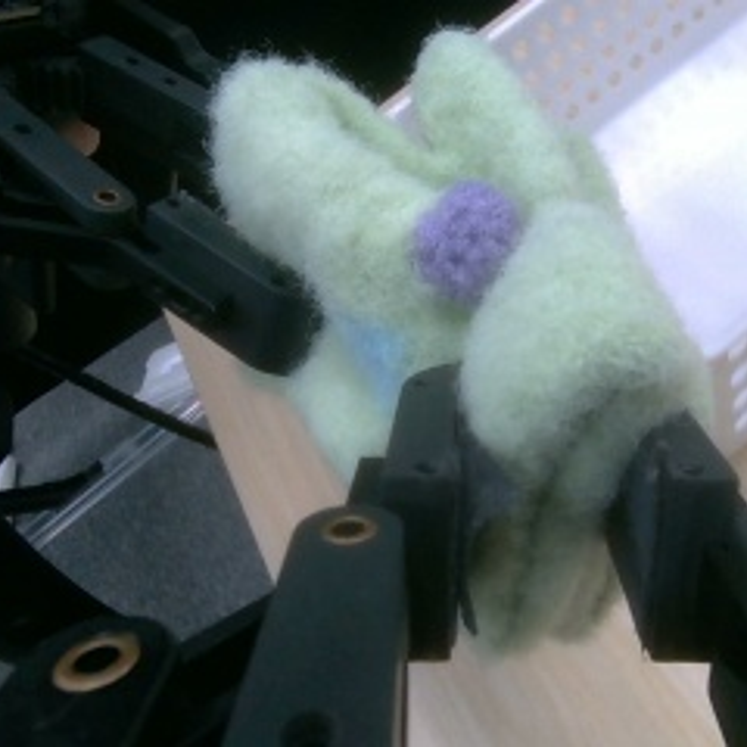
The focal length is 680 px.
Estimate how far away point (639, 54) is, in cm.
36.3
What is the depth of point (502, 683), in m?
0.237
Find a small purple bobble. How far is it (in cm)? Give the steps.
Pixel: (468, 234)
Opposite edges: (432, 285), (493, 191)
Size in the image = sqrt((493 - 432)^2 + (285 - 191)^2) = 112 px
Actual size: about 1.5 cm
Distance = focal length * actual size / size in the image = 680 * 1.5 / 112 = 9.1 cm
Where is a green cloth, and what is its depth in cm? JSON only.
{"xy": [446, 312], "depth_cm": 9.3}
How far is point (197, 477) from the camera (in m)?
1.270
